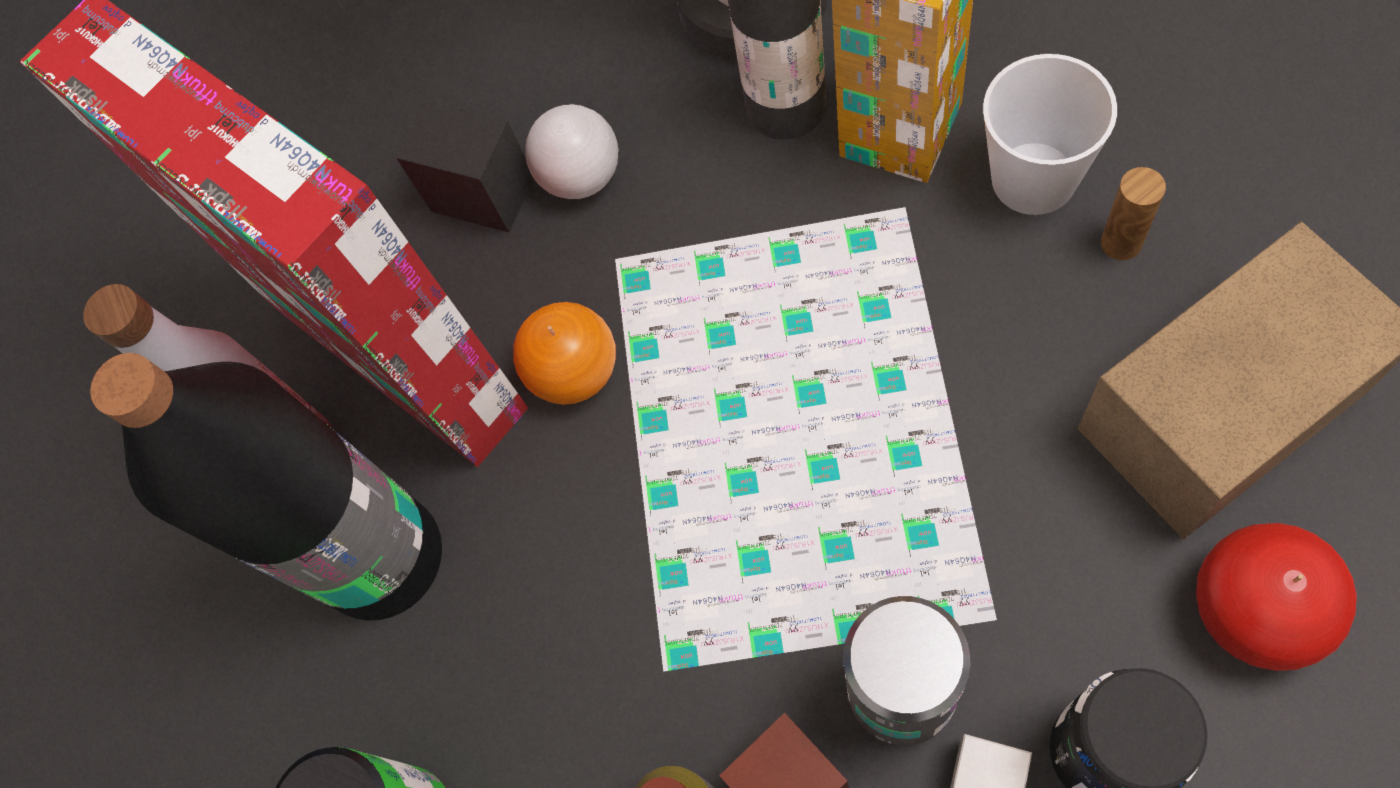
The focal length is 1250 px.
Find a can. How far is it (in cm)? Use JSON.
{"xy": [905, 669], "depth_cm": 65.1}
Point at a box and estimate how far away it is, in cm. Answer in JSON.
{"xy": [1243, 378], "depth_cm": 71.7}
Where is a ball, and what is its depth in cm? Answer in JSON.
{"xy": [571, 151], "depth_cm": 86.8}
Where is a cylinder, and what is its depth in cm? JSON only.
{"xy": [1132, 213], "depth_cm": 79.4}
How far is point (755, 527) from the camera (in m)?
0.816
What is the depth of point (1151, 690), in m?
0.634
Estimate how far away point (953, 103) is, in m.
0.877
